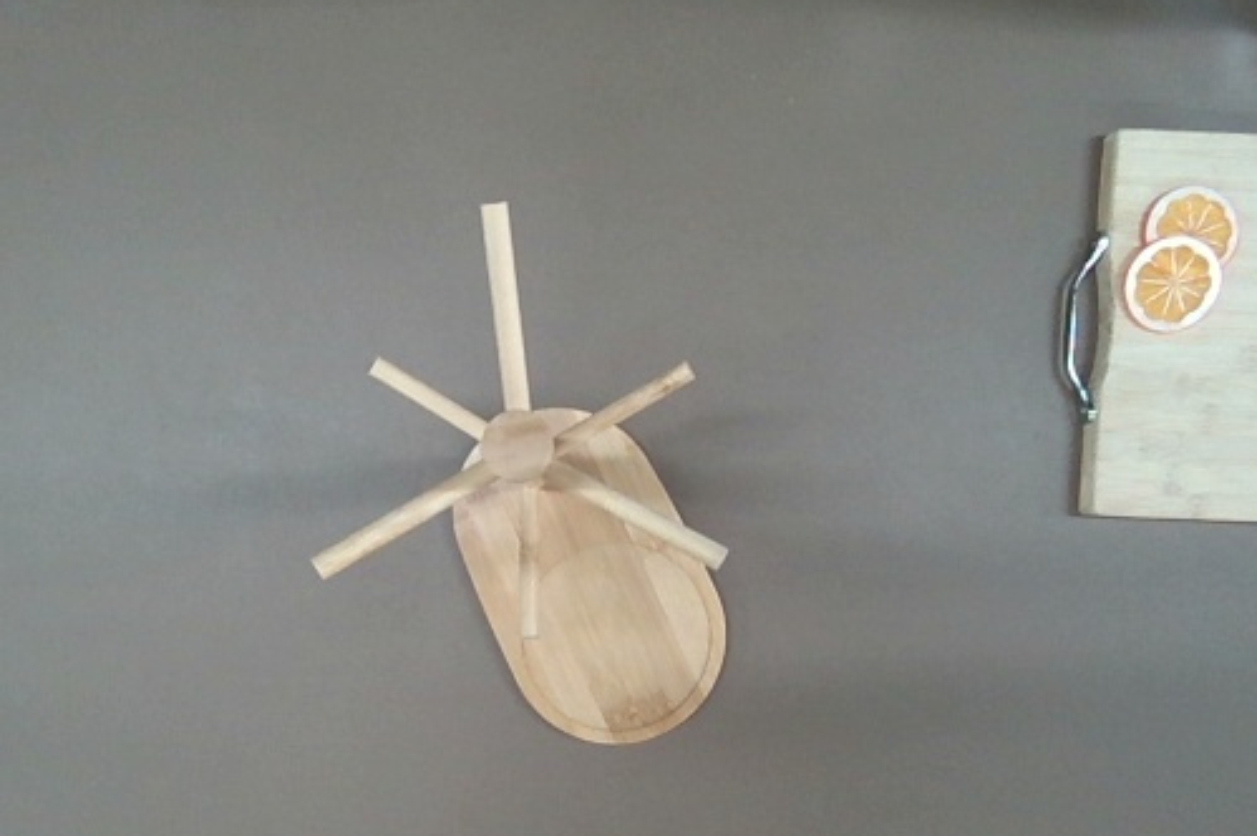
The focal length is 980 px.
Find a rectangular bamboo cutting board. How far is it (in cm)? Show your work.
Position in the image: (1205, 406)
Edge pixels: (1223, 520), (1237, 135)
Apparent size = sqrt((1237 - 1223)^2 + (520 - 135)^2) = 385 px
Real size: about 23.8 cm
Distance from the camera = focal length * real size / apparent size = 980 * 23.8 / 385 = 60.6 cm
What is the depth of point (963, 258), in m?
0.615
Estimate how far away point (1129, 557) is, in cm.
63.1
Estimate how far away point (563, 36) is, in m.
0.602
